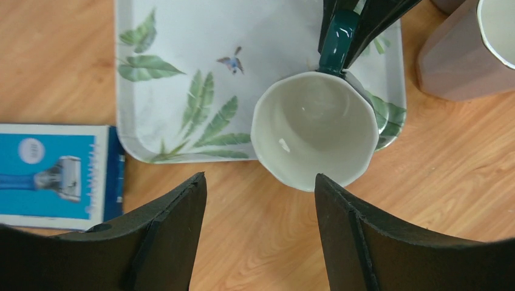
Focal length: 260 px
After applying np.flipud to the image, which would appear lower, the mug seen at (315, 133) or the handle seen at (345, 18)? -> The handle.
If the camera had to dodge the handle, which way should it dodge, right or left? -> Left.
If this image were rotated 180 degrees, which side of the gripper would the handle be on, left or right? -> Left.
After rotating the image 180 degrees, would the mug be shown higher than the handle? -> Yes.
